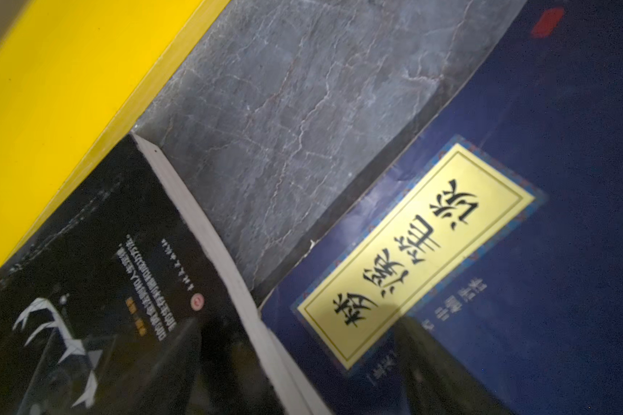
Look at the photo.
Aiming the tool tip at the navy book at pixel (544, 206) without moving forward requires 9 centimeters to the right and 5 centimeters up.
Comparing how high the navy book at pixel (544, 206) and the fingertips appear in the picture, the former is higher.
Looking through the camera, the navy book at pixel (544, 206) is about 8 centimeters away.
